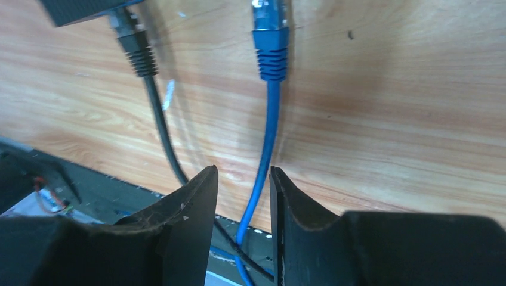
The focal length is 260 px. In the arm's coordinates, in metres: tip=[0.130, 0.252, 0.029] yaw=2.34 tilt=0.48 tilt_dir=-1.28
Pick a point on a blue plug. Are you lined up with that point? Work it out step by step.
Blue plug: pixel (270, 36)
Going straight down, the gripper lands at: (252, 155)
Gap right in the picture: about 0.014 m
Gap up in the picture: about 0.077 m
Picture right, in the arm's axes = (cos(yaw), sin(yaw)) = (cos(2.34), sin(2.34)) = (-0.696, 0.718)
Picture up, in the arm's axes = (-sin(yaw), cos(yaw)) = (-0.718, -0.696)
Move = gap right * picture right + gap up * picture up = 0.014 * (-0.696, 0.718) + 0.077 * (-0.718, -0.696) = (-0.065, -0.044) m
Goal = tip + move = (0.130, 0.252) + (-0.065, -0.044) = (0.065, 0.208) m
Distance to move = sqrt((-0.065)^2 + (-0.044)^2) = 0.078 m
Lined up (within 0.02 m)? 0.078 >= 0.02, so no
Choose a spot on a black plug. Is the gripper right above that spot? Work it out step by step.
Black plug: pixel (134, 47)
Going straight down, the gripper lands at: (252, 155)
Gap right in the picture: about -0.056 m
Gap up in the picture: about 0.066 m
Picture right, in the arm's axes = (cos(yaw), sin(yaw)) = (cos(2.34), sin(2.34)) = (-0.696, 0.718)
Picture up, in the arm's axes = (-sin(yaw), cos(yaw)) = (-0.718, -0.696)
Move = gap right * picture right + gap up * picture up = -0.056 * (-0.696, 0.718) + 0.066 * (-0.718, -0.696) = (-0.008, -0.086) m
Goal = tip + move = (0.130, 0.252) + (-0.008, -0.086) = (0.122, 0.166) m
Distance to move = sqrt((-0.008)^2 + (-0.086)^2) = 0.086 m
Lined up (within 0.02 m)? 0.086 >= 0.02, so no
